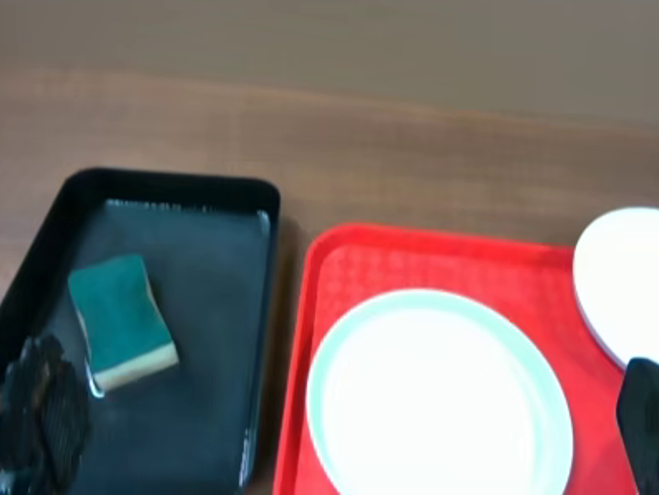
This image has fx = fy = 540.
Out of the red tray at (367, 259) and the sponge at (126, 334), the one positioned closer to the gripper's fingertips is the sponge.
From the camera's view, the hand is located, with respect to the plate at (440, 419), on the left.
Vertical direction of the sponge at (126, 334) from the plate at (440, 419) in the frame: up
